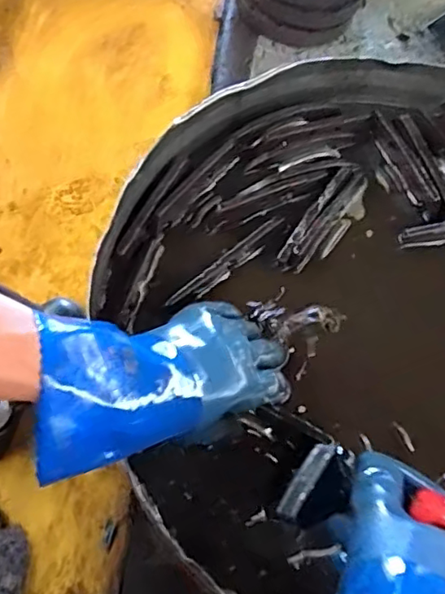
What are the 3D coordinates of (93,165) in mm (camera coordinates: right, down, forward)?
(-245, -249, 1087)

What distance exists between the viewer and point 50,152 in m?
1.09

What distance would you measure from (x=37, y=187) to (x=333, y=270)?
675 mm

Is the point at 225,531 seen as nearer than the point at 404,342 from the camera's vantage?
Yes

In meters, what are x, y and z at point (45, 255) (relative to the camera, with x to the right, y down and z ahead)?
(-0.303, -0.071, 0.984)

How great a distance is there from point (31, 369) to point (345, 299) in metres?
0.33

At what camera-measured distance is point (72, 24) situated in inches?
48.45

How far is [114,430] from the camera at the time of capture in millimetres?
413

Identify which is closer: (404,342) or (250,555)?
(250,555)

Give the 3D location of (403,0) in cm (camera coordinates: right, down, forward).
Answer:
(39.4, -64.8, 124.4)

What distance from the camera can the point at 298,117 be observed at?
65.4 centimetres

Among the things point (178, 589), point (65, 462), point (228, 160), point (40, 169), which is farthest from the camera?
point (40, 169)

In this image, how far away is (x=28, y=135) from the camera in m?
1.11

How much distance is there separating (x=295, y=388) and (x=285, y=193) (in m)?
0.21

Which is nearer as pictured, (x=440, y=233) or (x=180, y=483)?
(x=180, y=483)

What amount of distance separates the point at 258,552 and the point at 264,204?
336 millimetres

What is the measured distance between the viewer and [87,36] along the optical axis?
3.991 feet

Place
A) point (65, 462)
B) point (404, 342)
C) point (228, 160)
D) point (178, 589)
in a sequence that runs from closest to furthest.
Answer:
1. point (65, 462)
2. point (404, 342)
3. point (228, 160)
4. point (178, 589)

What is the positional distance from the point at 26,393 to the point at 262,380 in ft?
0.62

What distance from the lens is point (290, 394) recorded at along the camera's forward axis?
53.3 centimetres

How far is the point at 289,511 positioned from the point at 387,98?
48.0 cm

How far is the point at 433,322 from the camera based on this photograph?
0.59 metres

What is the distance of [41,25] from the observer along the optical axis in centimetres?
122.1
